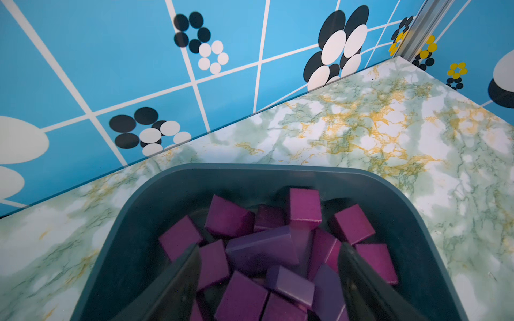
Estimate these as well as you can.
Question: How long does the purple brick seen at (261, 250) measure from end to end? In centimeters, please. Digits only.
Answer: 6

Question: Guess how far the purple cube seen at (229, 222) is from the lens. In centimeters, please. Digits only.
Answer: 17

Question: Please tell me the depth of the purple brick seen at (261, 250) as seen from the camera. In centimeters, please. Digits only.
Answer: 16

